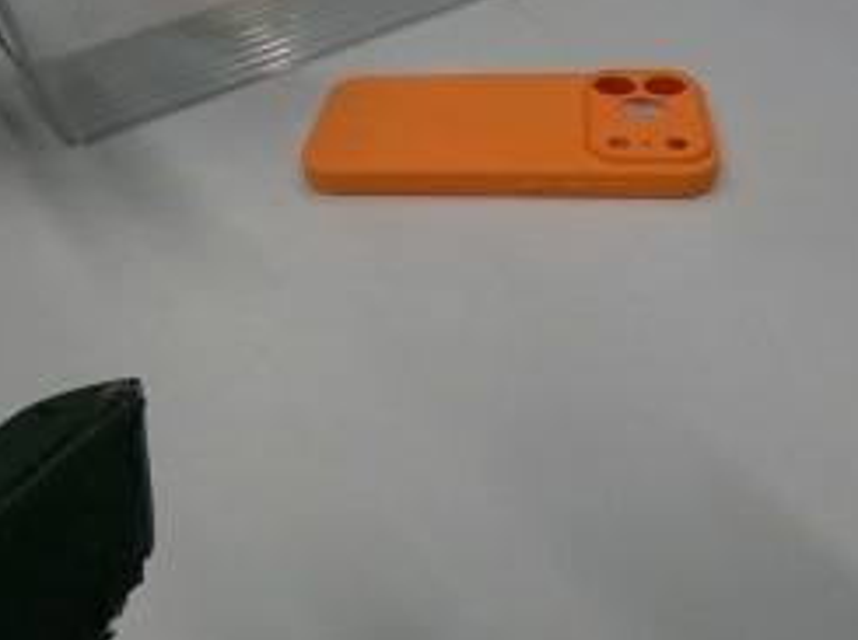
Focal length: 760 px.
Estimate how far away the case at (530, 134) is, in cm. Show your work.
Real span: about 15.3 cm
Endpoints: (309, 134), (716, 134)
Span in pixels = 716 - 309 = 407 px
Distance = focal length * real span / span in pixels = 760 * 15.3 / 407 = 28.6 cm
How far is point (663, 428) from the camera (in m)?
0.20
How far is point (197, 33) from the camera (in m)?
0.37
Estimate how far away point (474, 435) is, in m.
0.21
